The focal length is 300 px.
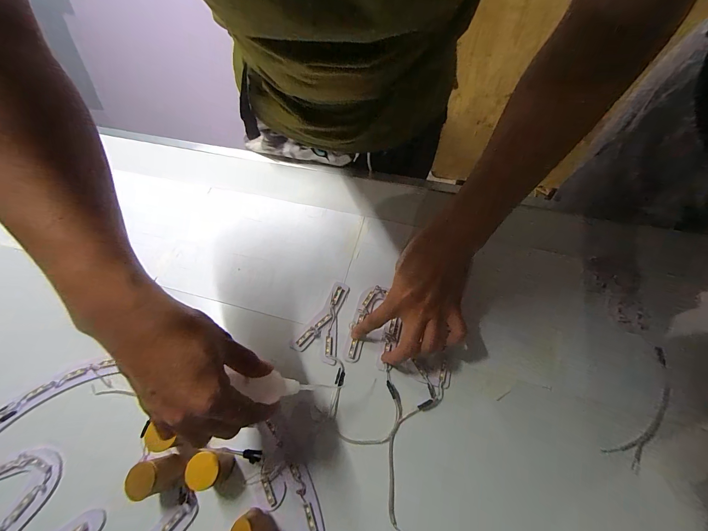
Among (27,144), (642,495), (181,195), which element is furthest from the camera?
(181,195)

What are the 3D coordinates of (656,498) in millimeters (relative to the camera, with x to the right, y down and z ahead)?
(310, 239, 308)

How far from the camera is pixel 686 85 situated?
353 mm

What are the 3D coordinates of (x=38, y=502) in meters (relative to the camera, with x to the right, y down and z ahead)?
(-0.352, 0.265, 0.336)

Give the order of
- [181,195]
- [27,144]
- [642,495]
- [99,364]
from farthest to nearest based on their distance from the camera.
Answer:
1. [181,195]
2. [99,364]
3. [642,495]
4. [27,144]

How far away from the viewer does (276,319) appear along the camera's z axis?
16.37 inches

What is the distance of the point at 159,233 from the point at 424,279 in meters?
0.413

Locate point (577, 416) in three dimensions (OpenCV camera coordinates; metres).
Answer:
(0.263, 0.178, 0.355)

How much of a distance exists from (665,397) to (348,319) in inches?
15.29

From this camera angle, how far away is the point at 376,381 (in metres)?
0.377

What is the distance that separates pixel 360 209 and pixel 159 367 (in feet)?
1.149

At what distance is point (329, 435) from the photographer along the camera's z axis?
35.2cm

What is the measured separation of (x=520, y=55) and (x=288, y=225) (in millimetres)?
701

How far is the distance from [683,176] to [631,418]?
12.10 inches

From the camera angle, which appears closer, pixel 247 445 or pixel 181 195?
pixel 247 445

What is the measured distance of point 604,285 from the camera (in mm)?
409

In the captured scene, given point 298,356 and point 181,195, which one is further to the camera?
point 181,195

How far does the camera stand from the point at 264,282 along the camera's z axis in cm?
44.7

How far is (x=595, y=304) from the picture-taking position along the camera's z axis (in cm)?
40.5

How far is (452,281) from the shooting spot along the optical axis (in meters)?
0.336

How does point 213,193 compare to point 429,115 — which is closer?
point 429,115

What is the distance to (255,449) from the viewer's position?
343 mm

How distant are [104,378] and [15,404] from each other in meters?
0.109
